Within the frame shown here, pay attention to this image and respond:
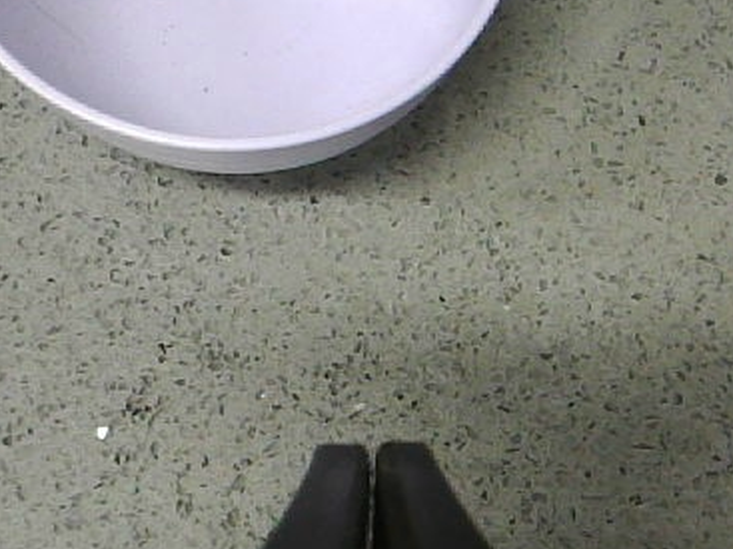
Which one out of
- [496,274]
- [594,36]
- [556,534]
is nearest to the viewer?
[556,534]

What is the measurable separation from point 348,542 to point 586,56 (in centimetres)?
22.4

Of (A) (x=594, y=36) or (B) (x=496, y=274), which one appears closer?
(B) (x=496, y=274)

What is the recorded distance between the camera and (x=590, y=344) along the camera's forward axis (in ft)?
0.850

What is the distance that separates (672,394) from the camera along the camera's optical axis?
0.840 ft

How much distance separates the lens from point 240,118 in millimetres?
260

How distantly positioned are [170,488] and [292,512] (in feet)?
0.492

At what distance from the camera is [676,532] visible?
24.5 centimetres

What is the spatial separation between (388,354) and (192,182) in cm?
6.9

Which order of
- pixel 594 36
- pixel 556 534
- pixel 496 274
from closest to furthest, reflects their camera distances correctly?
pixel 556 534, pixel 496 274, pixel 594 36

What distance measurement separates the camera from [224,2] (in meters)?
0.272

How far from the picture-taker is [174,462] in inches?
9.53

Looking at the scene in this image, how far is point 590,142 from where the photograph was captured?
27.8cm

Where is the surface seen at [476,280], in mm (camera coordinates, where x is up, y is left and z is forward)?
(-2, -29, 262)

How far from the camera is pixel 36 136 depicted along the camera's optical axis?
0.874ft

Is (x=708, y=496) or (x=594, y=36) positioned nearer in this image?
(x=708, y=496)

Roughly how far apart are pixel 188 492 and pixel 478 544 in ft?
0.523

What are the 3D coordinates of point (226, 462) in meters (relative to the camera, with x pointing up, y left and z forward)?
(-0.046, 0.034, 0.243)

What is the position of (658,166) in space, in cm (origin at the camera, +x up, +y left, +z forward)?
(3.0, -8.1, 27.7)

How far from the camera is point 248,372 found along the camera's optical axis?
250 mm

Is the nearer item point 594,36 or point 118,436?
point 118,436

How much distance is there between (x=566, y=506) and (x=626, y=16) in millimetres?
144

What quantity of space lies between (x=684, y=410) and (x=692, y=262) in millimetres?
41
